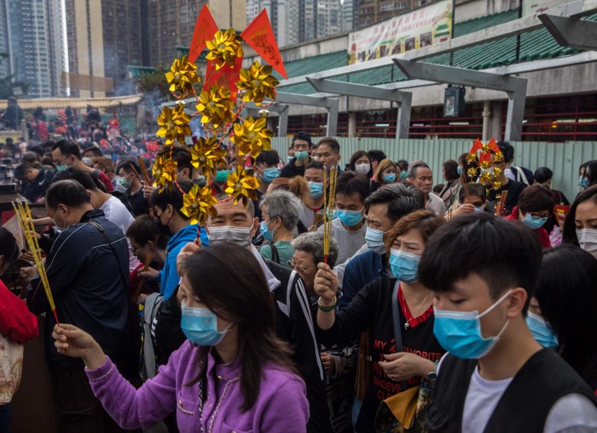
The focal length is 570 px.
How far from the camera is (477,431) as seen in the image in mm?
1663

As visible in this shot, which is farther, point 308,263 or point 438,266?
point 308,263

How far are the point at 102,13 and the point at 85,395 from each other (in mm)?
54909

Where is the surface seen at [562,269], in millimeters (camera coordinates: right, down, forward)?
(917, 184, 1978)

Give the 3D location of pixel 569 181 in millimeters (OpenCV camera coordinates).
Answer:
(3548, -462, 7453)

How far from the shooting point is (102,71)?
55125 millimetres

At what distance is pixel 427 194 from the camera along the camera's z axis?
5754 mm

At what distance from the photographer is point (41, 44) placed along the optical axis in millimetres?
48688

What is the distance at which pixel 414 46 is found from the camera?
12.0 metres

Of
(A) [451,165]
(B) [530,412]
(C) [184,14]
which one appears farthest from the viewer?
(C) [184,14]

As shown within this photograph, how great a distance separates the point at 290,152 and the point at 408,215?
7079 millimetres

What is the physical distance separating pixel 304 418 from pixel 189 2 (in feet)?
183

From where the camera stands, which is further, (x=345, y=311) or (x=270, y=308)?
(x=345, y=311)

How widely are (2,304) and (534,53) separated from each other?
8.65m

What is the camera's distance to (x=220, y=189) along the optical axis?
15.2 ft

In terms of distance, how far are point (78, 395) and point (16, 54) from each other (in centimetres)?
4543

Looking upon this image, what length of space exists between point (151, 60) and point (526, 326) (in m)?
56.7

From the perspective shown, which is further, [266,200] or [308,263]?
[266,200]

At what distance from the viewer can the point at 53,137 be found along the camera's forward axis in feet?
75.4

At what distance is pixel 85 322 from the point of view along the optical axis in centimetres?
357

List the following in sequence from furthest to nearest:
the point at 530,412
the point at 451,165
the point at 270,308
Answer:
the point at 451,165 → the point at 270,308 → the point at 530,412

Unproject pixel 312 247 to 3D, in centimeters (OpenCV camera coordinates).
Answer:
(8, 19, 341)

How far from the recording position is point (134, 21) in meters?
54.3
